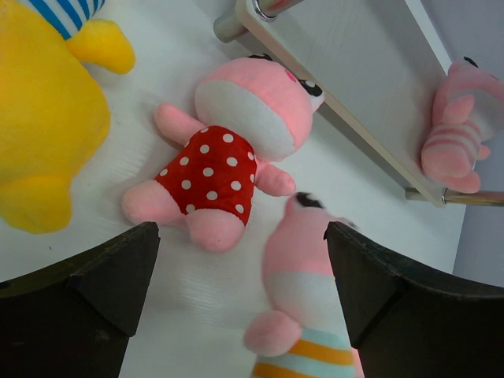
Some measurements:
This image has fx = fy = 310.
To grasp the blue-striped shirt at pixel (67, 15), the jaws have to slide left.
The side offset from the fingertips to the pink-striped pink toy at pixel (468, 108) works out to 29.8 centimetres right.
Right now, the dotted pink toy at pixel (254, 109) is 12.2 centimetres from the gripper tips.
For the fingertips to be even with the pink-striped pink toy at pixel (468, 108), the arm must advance 26.9 centimetres.
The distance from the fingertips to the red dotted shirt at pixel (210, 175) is 10.2 centimetres.
